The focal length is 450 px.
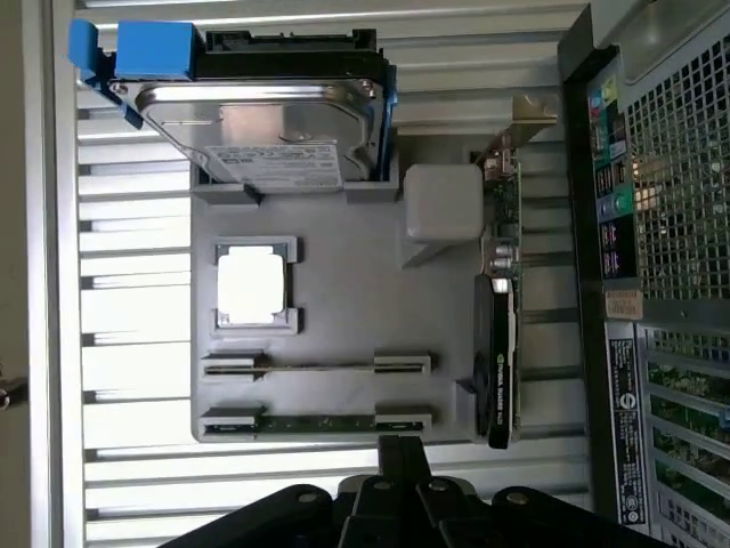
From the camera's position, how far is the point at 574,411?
307 mm

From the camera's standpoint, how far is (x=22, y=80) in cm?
32.9

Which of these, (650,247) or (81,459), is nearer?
(650,247)

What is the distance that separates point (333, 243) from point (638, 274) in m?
0.186

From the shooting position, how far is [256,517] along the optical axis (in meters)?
0.093

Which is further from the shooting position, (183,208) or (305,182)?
(183,208)

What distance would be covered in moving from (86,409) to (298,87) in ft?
0.900

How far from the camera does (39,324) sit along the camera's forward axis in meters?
0.309

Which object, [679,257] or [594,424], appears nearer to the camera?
[679,257]

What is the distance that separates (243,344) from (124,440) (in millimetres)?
108

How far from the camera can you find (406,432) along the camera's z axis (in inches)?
10.90

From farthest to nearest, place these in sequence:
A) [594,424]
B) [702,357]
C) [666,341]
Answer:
1. [594,424]
2. [666,341]
3. [702,357]

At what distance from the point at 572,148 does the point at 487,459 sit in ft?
0.716

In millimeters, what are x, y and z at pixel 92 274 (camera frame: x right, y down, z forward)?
(-191, -3, 313)

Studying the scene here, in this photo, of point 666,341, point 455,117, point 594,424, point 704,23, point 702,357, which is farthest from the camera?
point 455,117

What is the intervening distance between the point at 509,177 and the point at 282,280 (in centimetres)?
15.1

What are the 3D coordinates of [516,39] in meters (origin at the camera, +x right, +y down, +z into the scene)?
(0.109, -0.173, 0.320)

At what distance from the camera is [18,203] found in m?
0.347

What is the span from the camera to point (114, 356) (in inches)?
12.19

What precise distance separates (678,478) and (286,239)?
0.278 meters

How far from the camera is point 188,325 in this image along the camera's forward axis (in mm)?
309

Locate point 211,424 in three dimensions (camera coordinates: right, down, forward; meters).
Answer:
(-0.096, 0.091, 0.281)

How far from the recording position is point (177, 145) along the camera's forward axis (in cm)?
21.1
